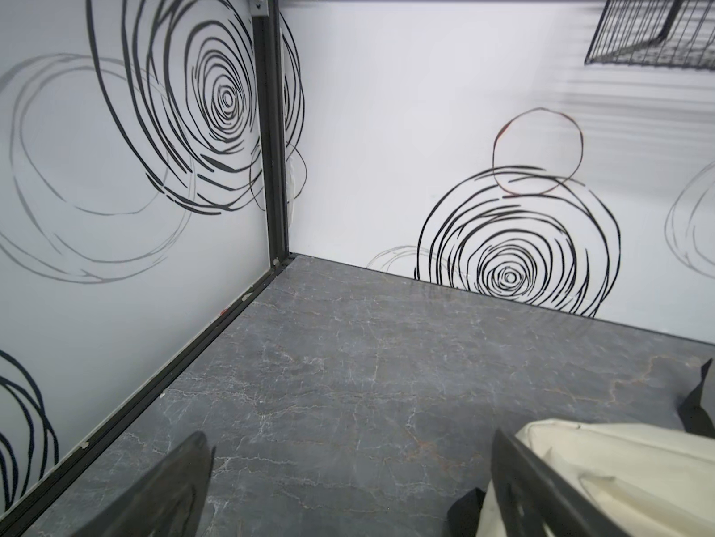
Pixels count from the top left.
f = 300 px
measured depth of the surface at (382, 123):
49.7 centimeters
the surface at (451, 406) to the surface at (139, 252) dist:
37.2 centimeters
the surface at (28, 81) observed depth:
21.8 centimeters
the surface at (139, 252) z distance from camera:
32.6 centimeters
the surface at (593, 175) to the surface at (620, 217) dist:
7.6 centimeters
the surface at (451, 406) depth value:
31.8 centimeters
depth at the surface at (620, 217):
46.0 centimeters
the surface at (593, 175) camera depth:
44.9 centimeters
